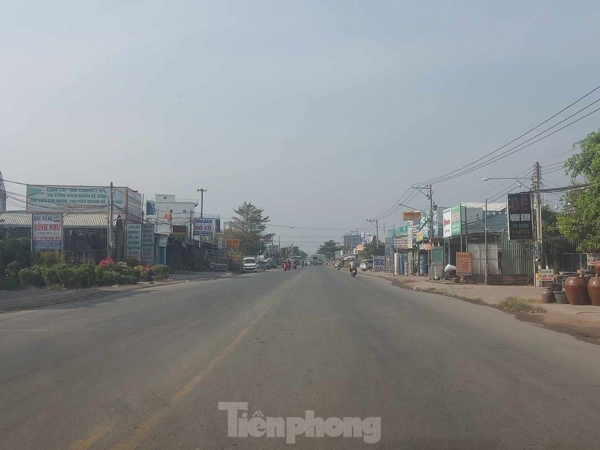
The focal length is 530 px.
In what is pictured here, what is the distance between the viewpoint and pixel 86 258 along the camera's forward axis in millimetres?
44625

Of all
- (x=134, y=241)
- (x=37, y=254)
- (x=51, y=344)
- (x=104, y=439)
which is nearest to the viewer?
(x=104, y=439)

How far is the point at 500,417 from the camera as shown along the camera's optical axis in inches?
240

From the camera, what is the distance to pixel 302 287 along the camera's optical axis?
31.5 metres

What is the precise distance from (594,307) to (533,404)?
14.9 m

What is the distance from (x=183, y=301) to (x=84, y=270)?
11672 mm

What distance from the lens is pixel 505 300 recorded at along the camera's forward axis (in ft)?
71.8

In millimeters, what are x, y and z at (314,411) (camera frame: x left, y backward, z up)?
(-173, -6289, -2193)

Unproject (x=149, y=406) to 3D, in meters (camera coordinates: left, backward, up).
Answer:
(1.82, -6.46, -2.19)

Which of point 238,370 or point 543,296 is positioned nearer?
point 238,370

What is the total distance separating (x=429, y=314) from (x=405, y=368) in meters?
9.07

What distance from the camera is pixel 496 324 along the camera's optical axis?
14.7m

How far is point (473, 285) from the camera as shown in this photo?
3578 centimetres

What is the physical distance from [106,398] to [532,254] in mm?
34879

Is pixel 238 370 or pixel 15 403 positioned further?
pixel 238 370

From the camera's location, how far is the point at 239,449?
5.13 meters

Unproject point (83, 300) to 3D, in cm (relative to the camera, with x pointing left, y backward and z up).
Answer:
(924, -2283, -322)

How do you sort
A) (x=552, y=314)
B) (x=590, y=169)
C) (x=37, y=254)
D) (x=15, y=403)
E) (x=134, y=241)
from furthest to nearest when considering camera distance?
(x=134, y=241) → (x=37, y=254) → (x=590, y=169) → (x=552, y=314) → (x=15, y=403)

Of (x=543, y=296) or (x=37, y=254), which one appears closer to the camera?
(x=543, y=296)

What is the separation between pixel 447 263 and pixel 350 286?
678 inches

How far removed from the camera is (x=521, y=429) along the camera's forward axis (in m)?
5.66

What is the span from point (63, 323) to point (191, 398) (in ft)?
30.2

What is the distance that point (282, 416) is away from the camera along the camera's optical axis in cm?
611
